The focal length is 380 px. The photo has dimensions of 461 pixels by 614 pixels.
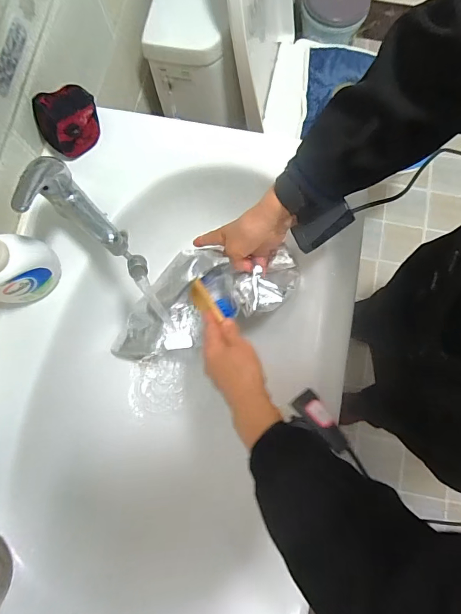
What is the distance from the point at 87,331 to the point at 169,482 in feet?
0.885

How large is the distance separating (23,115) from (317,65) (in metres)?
0.798

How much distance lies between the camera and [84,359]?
2.001 feet

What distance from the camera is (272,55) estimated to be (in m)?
1.124

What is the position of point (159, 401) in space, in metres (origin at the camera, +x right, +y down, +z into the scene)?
(-0.120, 0.162, 0.651)

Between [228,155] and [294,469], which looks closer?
[294,469]

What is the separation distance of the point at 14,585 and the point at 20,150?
54.6cm

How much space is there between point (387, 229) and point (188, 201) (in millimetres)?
1030

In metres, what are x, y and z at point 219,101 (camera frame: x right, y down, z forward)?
(-0.023, -0.452, 0.843)

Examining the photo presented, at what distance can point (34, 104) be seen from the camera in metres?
0.529

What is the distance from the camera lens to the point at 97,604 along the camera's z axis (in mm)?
467

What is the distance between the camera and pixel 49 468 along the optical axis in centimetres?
54.2

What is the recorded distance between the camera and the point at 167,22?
732 mm

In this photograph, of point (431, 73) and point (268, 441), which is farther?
point (268, 441)

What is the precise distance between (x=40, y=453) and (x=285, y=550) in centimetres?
39.1

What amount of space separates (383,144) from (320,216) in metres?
0.100

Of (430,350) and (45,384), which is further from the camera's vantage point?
(45,384)

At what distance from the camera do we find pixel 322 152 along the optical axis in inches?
15.00

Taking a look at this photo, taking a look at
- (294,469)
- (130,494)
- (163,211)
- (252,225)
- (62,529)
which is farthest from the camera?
(163,211)

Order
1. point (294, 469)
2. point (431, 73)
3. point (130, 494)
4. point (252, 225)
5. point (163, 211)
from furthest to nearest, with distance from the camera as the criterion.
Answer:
1. point (163, 211)
2. point (130, 494)
3. point (252, 225)
4. point (294, 469)
5. point (431, 73)

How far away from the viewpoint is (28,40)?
1.668 feet

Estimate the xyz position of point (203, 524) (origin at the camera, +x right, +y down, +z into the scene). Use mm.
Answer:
(-38, 318, 552)

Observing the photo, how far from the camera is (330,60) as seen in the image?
997 millimetres
